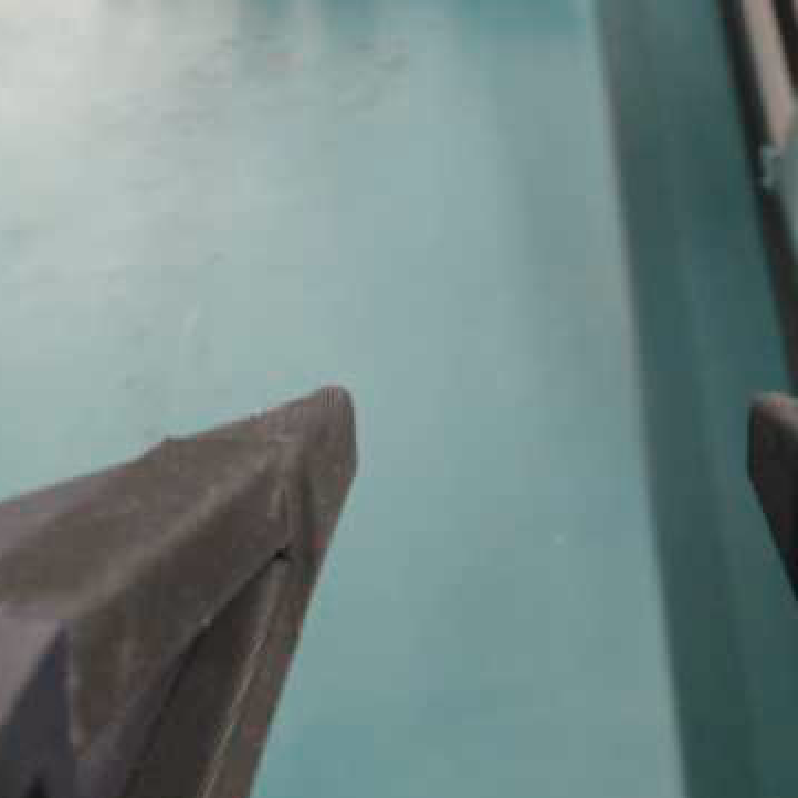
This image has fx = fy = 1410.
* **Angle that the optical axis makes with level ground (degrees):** 54°
